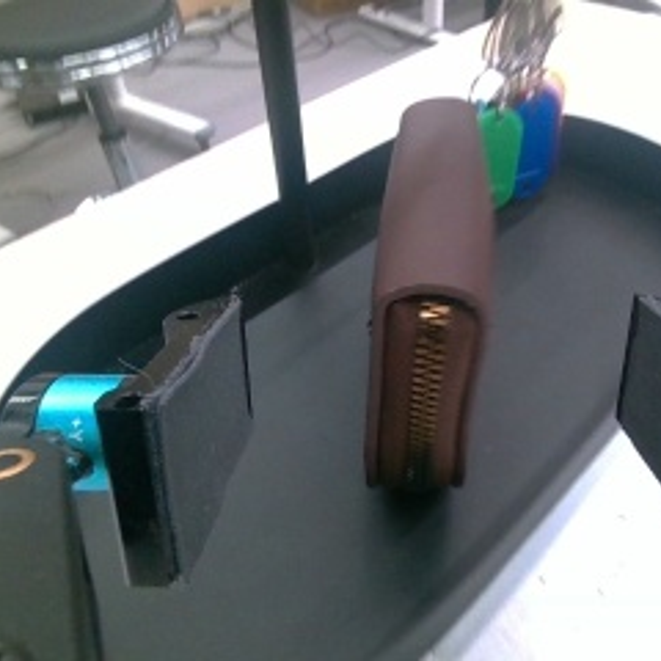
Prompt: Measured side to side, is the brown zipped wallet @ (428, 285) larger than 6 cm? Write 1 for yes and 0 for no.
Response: 0

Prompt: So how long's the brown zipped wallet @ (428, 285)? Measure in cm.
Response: 11.6 cm

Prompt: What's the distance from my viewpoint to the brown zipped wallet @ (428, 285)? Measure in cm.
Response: 11.9 cm

